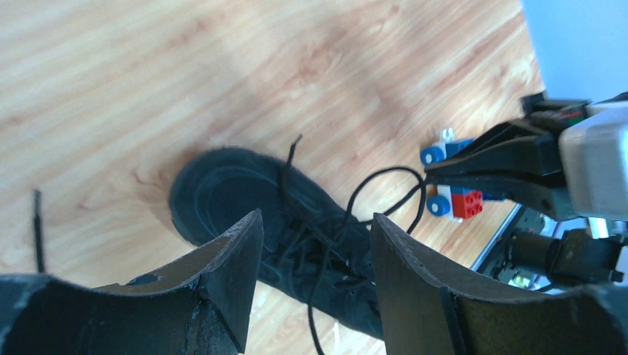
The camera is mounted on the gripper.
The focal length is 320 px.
Which way to the black shoe @ 234,181 from the tool tip, left or right?
Answer: left
Teleop check — nudging the hand 3.6 cm forward, would it still be short of the black shoe @ 234,181? Reply YES or NO.
Answer: YES
